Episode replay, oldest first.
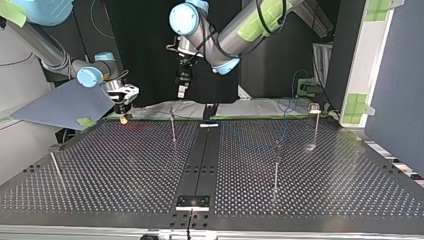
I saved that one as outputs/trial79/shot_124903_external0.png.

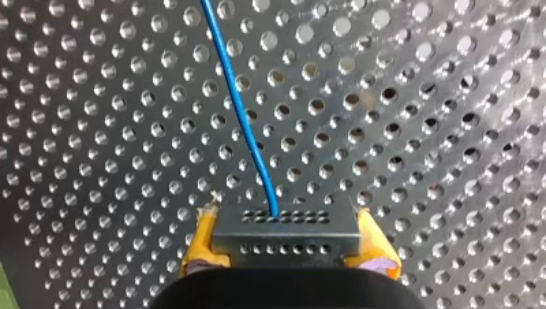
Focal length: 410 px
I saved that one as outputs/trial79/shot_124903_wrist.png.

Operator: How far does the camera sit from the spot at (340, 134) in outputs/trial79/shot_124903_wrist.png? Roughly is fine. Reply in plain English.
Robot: The z-distance from the camera to the spot at (340, 134) in outputs/trial79/shot_124903_wrist.png is 238 mm.
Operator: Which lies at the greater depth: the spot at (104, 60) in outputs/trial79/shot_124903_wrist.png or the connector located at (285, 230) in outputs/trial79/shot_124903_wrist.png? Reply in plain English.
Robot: Seen from the camera, of the spot at (104, 60) in outputs/trial79/shot_124903_wrist.png and the connector located at (285, 230) in outputs/trial79/shot_124903_wrist.png the further one is the spot at (104, 60) in outputs/trial79/shot_124903_wrist.png.
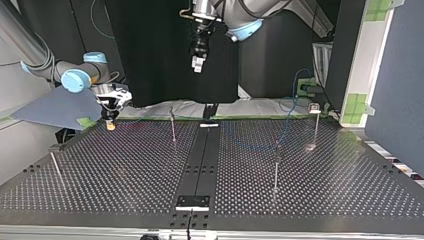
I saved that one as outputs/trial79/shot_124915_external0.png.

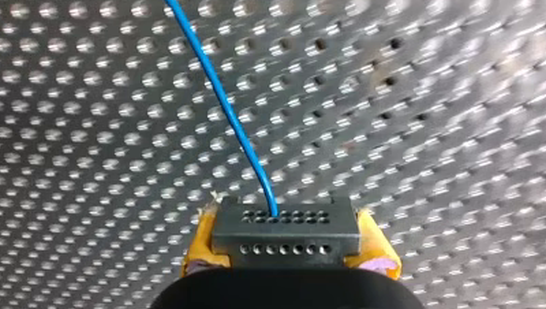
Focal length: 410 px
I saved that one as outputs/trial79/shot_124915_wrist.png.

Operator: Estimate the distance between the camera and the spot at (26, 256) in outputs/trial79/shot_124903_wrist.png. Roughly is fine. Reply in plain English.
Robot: The spot at (26, 256) in outputs/trial79/shot_124903_wrist.png has a depth from the camera of 317 mm.
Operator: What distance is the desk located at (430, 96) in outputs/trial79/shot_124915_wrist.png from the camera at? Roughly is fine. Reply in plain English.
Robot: The distance from the camera to the desk located at (430, 96) in outputs/trial79/shot_124915_wrist.png is 226 mm.
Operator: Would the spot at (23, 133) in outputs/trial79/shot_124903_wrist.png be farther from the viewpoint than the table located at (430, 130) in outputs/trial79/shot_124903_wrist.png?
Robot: Yes
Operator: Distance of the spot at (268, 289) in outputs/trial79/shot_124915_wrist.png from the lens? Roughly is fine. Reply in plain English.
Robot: Relative to the camera, the spot at (268, 289) in outputs/trial79/shot_124915_wrist.png sits at a depth of 79 mm.
